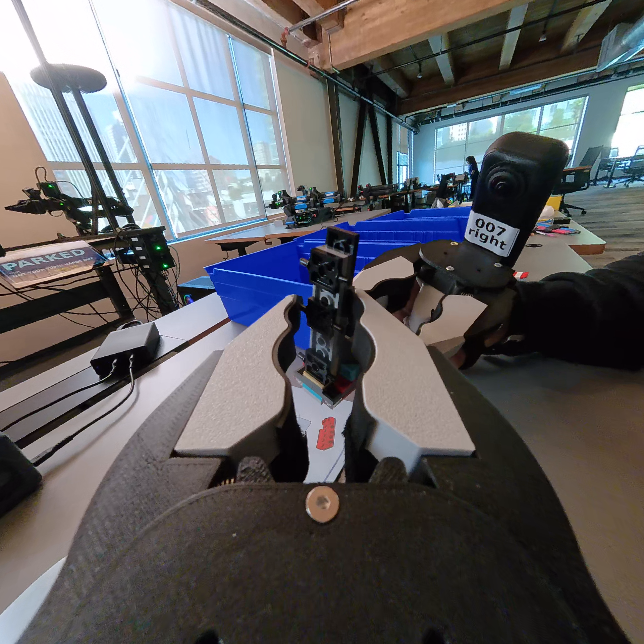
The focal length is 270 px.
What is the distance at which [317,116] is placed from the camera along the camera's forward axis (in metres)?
4.75

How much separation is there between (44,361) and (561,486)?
2.29 m

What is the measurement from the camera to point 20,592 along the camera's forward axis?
0.534 feet

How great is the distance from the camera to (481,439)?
0.07 metres

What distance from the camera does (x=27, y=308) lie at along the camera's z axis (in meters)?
1.56

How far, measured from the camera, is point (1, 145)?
1.69 metres

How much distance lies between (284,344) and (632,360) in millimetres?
341

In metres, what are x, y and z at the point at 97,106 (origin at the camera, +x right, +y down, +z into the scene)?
(-1.795, -1.722, 2.159)

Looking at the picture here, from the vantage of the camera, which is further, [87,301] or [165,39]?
[165,39]

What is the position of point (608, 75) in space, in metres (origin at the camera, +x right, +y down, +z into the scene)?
(5.285, -4.543, 4.976)

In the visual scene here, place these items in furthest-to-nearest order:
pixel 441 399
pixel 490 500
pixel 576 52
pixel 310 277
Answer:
pixel 576 52 → pixel 310 277 → pixel 441 399 → pixel 490 500

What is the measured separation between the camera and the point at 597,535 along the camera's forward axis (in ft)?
0.50

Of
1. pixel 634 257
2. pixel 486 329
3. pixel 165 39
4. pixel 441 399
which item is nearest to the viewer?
pixel 441 399

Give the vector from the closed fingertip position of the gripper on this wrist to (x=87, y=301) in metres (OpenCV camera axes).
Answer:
(-1.561, -0.119, 1.645)

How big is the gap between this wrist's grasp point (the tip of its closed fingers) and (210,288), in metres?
1.91

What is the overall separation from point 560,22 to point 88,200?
7.37 meters

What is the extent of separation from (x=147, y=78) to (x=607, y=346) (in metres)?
3.63

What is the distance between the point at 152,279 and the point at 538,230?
1810mm

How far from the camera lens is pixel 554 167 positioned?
15.6 cm

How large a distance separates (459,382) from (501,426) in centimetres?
1.6

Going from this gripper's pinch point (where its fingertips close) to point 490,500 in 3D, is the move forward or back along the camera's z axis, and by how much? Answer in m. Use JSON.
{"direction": "back", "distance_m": 0.098}

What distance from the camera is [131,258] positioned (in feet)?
5.29

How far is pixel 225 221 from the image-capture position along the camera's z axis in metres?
3.40

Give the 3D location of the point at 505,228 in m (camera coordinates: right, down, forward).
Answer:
(0.136, -0.069, 0.200)

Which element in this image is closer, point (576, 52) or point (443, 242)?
point (443, 242)

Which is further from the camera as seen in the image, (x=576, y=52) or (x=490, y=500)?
(x=576, y=52)

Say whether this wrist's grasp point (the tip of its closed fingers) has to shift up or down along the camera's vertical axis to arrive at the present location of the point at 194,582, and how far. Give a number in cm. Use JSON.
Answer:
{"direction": "down", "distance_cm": 5.6}
